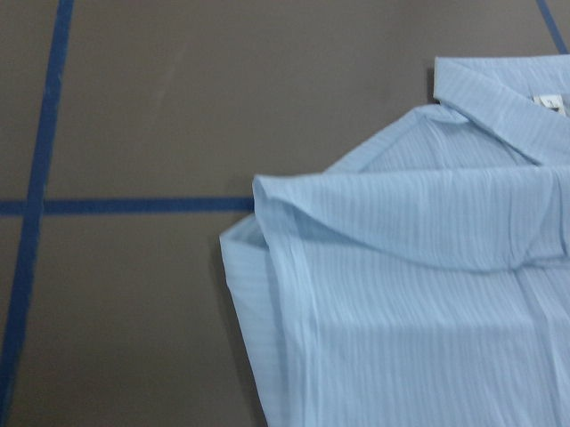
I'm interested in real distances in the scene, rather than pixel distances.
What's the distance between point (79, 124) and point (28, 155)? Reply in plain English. From point (79, 124) to point (28, 155) it is 0.034 metres.
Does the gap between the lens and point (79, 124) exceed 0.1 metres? Yes.
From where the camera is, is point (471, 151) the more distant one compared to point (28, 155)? Yes.
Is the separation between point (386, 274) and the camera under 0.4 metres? Yes.
